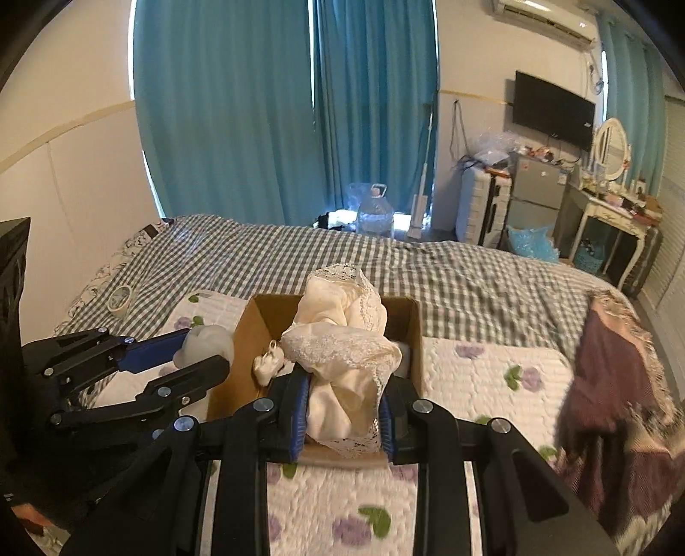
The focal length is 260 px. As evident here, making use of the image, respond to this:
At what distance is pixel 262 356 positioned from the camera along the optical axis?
0.342 meters

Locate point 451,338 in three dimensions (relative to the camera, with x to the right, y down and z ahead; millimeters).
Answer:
(174, 81, 388)

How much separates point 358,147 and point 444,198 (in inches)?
31.60

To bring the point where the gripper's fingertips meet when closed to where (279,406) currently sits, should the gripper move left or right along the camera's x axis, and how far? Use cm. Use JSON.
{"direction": "left", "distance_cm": 2.3}

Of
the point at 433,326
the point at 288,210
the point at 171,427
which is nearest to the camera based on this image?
the point at 171,427

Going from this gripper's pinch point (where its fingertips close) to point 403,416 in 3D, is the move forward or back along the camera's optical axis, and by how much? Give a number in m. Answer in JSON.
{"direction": "back", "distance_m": 0.050}

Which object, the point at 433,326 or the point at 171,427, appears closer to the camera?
the point at 171,427

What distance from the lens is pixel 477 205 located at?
1.484 metres

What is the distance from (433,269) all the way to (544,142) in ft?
6.149

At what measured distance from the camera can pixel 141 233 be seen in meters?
0.658

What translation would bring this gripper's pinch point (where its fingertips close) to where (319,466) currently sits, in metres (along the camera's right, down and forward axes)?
(-0.029, 0.183, 0.138)

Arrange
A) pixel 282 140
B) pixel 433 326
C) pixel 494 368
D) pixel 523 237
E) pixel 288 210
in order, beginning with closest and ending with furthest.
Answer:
pixel 494 368
pixel 433 326
pixel 523 237
pixel 282 140
pixel 288 210

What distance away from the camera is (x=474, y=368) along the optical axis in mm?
341

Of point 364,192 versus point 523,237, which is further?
point 364,192

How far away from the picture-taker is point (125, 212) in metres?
0.593

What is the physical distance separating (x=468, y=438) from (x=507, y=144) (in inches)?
76.19

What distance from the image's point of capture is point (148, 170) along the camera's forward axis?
2.145 feet

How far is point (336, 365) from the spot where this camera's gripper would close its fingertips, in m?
0.029

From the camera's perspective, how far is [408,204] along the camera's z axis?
2.073 m

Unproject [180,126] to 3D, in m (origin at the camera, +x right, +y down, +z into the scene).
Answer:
(-0.633, -0.630, 0.749)

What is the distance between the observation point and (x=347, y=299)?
0.141m

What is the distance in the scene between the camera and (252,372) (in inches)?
13.15

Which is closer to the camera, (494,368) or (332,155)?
(494,368)

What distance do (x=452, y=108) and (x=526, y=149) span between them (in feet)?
2.007

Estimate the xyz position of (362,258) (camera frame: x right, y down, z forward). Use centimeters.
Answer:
(4.2, -5.8, 54.5)

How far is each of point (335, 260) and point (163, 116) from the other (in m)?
0.869

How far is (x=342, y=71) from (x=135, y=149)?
1718mm
